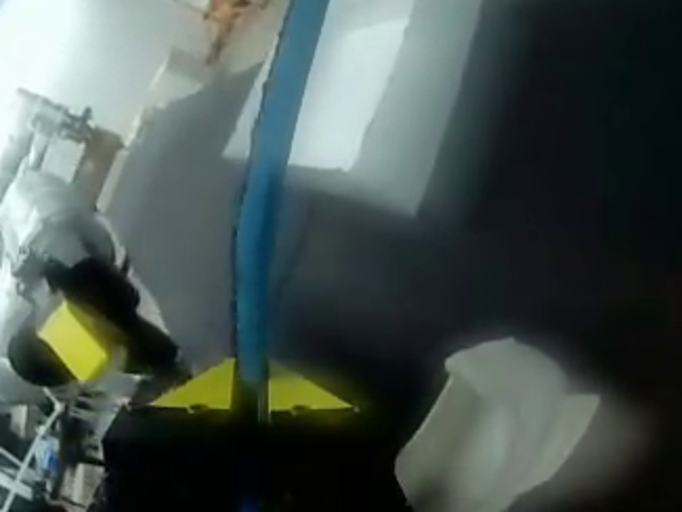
> Determine whether the surface at (471, 131) is located at a distance greater than 21 centimeters from the camera.
yep
> For the insole @ (282, 112) and the shoe @ (502, 416), which is farther from the camera?
the shoe
> depth of the surface at (588, 301)
Report lengths in centimeters. Roughly is fine.
30 centimeters
> Is the surface at (603, 137) located more distant from the camera compared to the surface at (462, 70)?
nope
> Can you tell if the surface at (320, 103) is closer to the camera than the surface at (194, 166)?
yep
